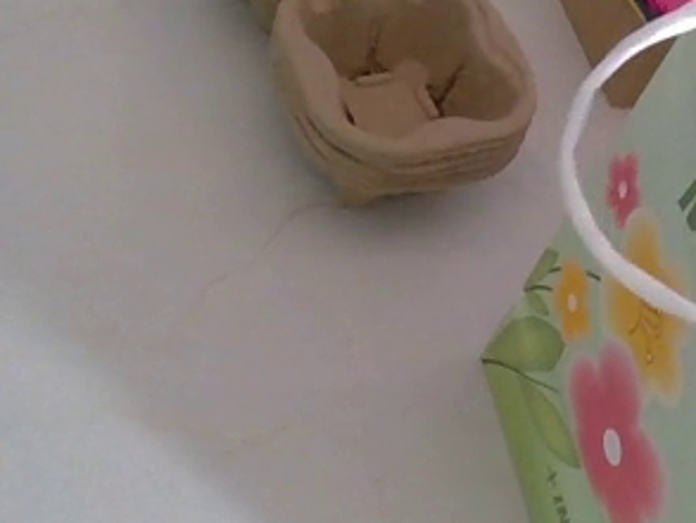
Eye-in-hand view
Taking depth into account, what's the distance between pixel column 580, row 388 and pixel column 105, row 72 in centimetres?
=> 26.9
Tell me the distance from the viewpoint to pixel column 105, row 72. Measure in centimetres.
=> 45.2
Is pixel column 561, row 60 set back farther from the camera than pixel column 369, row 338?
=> yes
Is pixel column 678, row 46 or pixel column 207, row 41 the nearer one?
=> pixel column 678, row 46
